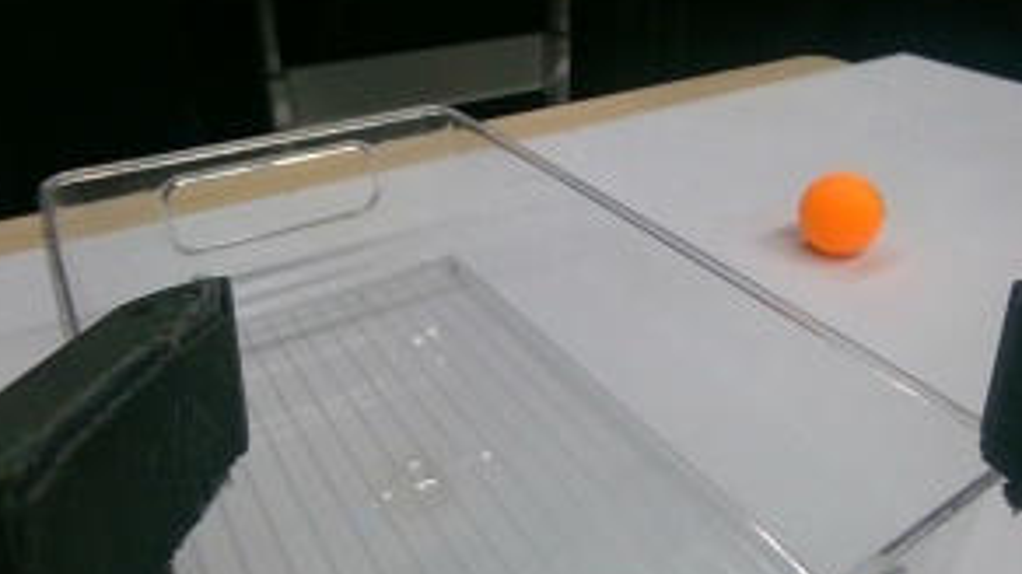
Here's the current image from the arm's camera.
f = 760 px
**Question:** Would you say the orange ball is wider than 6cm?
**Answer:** No.

